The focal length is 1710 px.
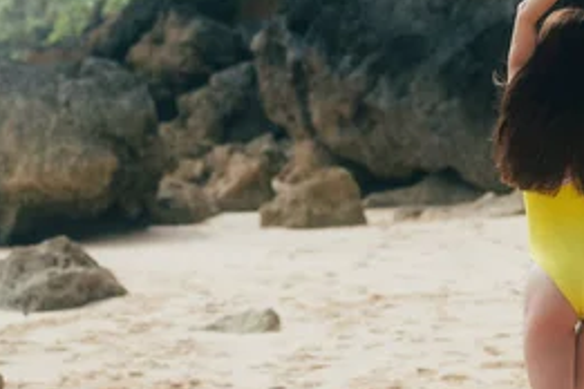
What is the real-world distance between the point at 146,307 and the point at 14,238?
4530 millimetres

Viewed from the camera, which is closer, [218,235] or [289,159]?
[218,235]

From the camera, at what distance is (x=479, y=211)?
1464cm

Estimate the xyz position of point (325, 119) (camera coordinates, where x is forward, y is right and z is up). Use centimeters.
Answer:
(1702, 33, 74)

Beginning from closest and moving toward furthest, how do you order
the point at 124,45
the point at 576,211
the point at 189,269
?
1. the point at 576,211
2. the point at 189,269
3. the point at 124,45

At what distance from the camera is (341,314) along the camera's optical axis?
9.31 metres

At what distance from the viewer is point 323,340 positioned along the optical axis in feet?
27.7

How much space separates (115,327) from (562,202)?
574 cm

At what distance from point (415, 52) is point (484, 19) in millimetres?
746

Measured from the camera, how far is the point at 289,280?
1099 cm

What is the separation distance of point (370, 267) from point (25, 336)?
294cm

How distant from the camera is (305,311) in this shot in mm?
9470

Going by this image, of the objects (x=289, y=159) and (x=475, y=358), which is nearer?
(x=475, y=358)

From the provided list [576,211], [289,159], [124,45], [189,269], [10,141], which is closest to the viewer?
[576,211]

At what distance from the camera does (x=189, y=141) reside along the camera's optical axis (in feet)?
67.3

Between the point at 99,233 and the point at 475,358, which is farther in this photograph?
the point at 99,233

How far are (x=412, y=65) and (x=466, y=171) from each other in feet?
3.86

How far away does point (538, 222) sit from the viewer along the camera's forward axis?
3862 millimetres

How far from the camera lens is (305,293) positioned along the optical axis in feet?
33.7

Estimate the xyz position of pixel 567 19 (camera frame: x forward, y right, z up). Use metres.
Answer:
(3.80, 0.61, 0.39)

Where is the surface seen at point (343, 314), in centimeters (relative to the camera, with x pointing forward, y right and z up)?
(930, 28, -65)

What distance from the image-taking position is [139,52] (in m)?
22.5

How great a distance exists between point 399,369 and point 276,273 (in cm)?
397
